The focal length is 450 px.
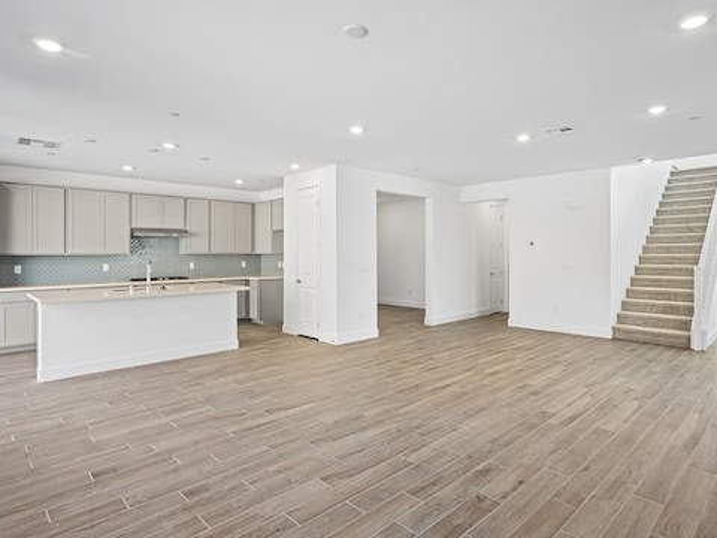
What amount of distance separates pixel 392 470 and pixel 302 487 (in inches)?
21.7

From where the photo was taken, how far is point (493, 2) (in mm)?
2280

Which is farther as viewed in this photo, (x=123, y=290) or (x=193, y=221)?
(x=193, y=221)

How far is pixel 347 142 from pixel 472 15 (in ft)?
9.47

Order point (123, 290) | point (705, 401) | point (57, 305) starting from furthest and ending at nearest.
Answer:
point (123, 290)
point (57, 305)
point (705, 401)

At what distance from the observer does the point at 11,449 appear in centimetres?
313

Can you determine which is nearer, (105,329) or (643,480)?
(643,480)

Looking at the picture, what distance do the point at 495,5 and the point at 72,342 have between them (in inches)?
201

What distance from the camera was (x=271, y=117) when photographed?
4.24 meters

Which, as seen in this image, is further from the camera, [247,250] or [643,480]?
[247,250]

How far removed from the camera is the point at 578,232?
7035 millimetres

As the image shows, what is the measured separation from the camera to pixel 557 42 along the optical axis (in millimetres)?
2707

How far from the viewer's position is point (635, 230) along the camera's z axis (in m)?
7.52

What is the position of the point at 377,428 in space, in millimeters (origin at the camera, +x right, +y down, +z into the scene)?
(145, 1196, 3390)

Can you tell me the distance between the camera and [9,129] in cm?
465

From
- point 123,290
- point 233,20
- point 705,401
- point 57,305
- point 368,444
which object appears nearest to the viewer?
point 233,20

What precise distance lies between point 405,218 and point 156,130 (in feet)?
22.1

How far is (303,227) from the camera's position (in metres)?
7.01

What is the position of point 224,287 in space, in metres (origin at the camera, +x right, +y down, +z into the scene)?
(-1.76, 0.25, 6.03)

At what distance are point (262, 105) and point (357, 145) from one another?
165 centimetres

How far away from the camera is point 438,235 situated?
8197 mm

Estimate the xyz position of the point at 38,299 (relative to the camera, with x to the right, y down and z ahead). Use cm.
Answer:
(-332, 32, 479)

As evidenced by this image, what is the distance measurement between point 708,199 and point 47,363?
34.4 ft
